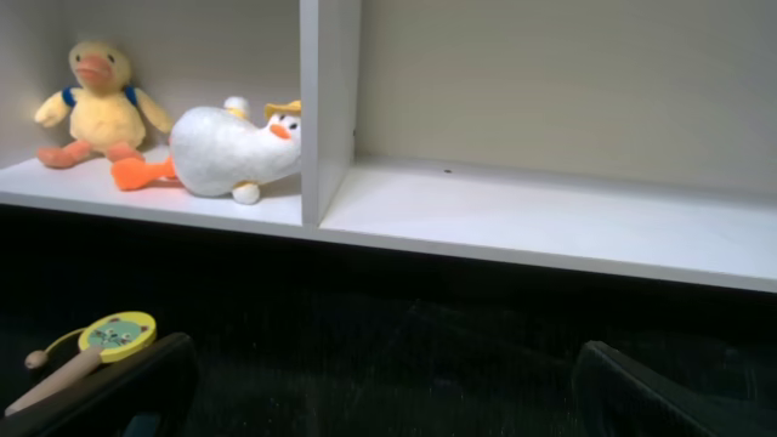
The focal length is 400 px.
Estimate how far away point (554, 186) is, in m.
0.425
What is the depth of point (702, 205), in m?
0.411
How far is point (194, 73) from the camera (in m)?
0.423
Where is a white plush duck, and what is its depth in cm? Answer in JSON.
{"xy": [232, 149], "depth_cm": 31.5}
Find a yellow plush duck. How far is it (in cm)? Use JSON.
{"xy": [91, 102], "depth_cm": 38.0}
